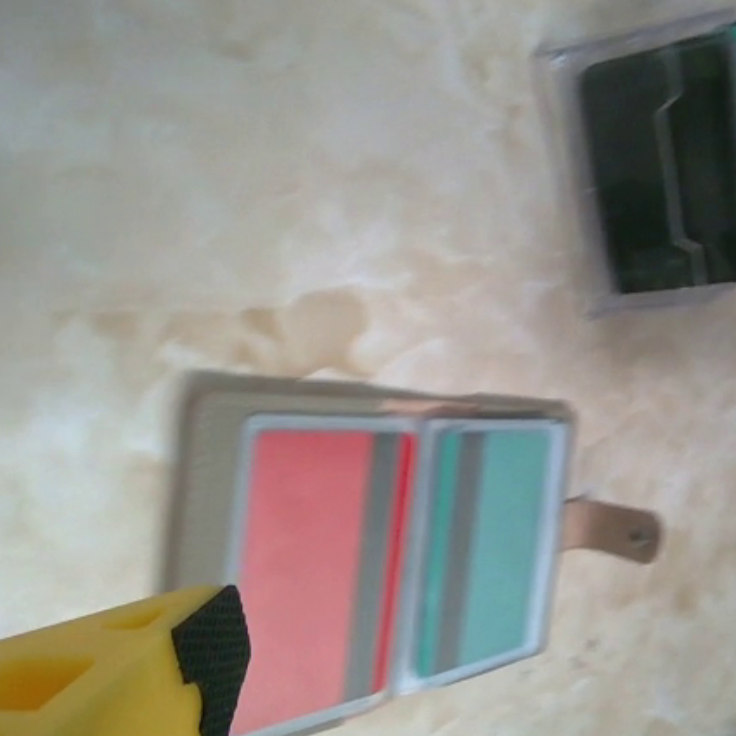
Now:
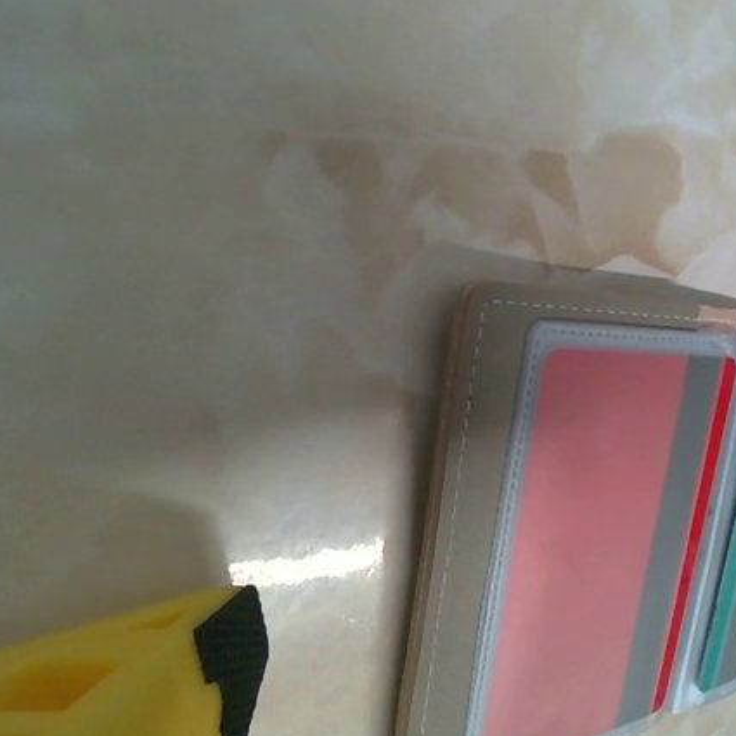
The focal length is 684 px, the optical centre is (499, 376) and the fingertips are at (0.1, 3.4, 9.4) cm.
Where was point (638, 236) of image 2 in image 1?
[335, 355]
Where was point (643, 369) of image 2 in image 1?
[338, 443]
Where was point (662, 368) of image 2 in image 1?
[354, 441]
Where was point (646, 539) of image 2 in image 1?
[352, 560]
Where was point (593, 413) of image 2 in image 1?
[298, 473]
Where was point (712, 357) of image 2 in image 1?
[396, 433]
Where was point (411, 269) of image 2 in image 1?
[161, 385]
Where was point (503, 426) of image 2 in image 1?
[227, 484]
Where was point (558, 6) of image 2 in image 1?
[262, 223]
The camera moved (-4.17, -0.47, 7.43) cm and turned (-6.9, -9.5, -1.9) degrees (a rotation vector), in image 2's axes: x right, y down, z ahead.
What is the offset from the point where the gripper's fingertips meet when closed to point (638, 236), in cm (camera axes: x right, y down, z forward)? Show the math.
Match in image 1: (335, 355)
Lens distortion: small
Without the rotation = (335, 355) rotated by (6.9, 9.5, 1.9) degrees = (452, 270)
Shift in x = 452 - 638 = -186 px
Pixels from centre = 452 - 499 = -47 px
Depth = (focal length * move right - pixels from centre * move ahead) / shift = (684 * (-4.17) - (-47) * 7.43) / (-186) = (-2852.28 - (-349.21)) / (-186) = -2503.07 / (-186) = 13.5 cm
Right of the camera = (x - centre x) * depth / focal length = (638 - 499) * 13.5 / 684 = 2.7 cm
Down from the camera = (y - centre y) * depth / focal length = (236 - 376) * 13.5 / 684 = -2.8 cm
From the fingertips = (right, down, depth) - fingertips = (2.7, -2.8, 13.5) - (0.1, 3.4, 9.4) = (2.6, -6.2, 4.1) cm
If I closed now, would that point be between the fingertips? no
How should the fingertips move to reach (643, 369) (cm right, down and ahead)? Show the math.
Match in image 1: (338, 443)
Lens distortion: small
Without the rotation = (338, 443) rotated by (6.9, 9.5, 1.9) degrees = (454, 356)
Shift in x = 454 - 643 = -189 px
Pixels from centre = 454 - 499 = -45 px
Depth = (focal length * move right - pixels from centre * move ahead) / shift = (684 * (-4.17) - (-45) * 7.43) / (-189) = (-2852.28 - (-334.35)) / (-189) = -2517.93 / (-189) = 13.3 cm
Right of the camera = (x - centre x) * depth / focal length = (643 - 499) * 13.3 / 684 = 2.8 cm
Down from the camera = (y - centre y) * depth / focal length = (369 - 376) * 13.3 / 684 = -0.1 cm
From the fingertips = (right, down, depth) - fingertips = (2.8, -0.1, 13.3) - (0.1, 3.4, 9.4) = (2.7, -3.5, 3.9) cm
If I closed now, would that point be between the fingertips? no
